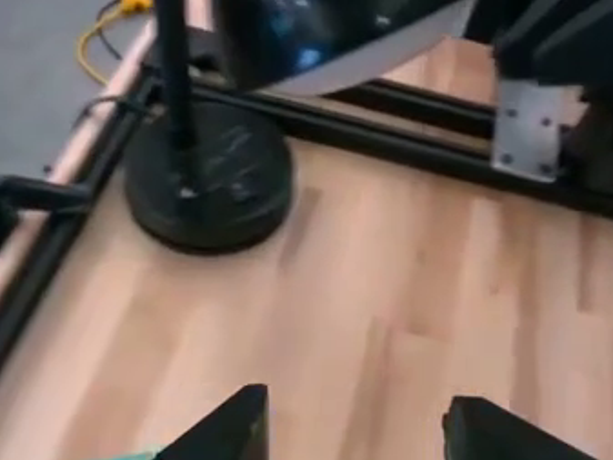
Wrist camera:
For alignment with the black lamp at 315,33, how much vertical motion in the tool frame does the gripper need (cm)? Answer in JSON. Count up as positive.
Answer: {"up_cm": 7.6}
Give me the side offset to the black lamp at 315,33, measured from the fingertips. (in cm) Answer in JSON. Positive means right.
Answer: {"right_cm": -0.9}
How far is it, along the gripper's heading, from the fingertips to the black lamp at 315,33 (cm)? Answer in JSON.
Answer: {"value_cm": 12.9}
